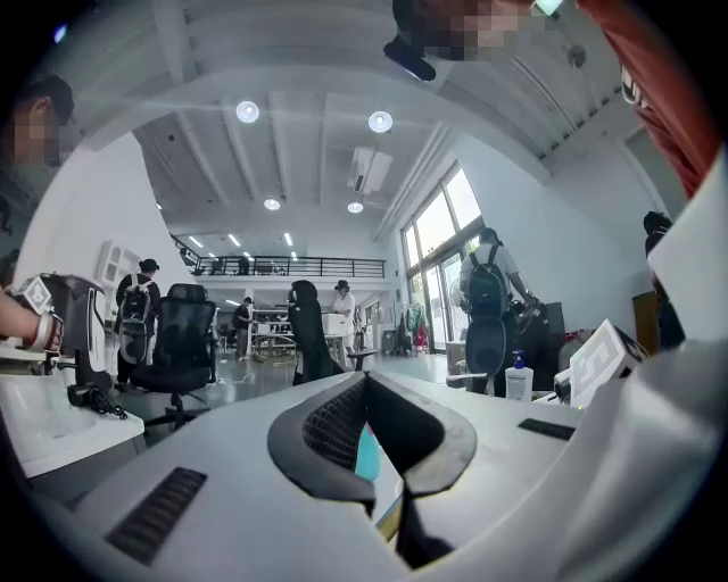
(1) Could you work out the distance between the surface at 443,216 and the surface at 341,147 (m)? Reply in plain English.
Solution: The distance is about 3.77 metres.
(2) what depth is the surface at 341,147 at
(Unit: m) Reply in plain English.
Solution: About 4.48 metres from the camera.
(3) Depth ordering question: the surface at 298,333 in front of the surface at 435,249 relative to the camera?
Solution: yep
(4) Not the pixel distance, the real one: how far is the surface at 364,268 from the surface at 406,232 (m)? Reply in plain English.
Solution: That's roughly 2.27 metres.
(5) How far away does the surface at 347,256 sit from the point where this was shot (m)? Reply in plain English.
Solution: Roughly 7.15 metres from the viewpoint.
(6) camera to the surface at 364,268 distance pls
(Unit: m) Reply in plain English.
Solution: Roughly 7.23 metres.
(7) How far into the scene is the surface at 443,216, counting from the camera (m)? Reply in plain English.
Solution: It's 4.38 metres away.
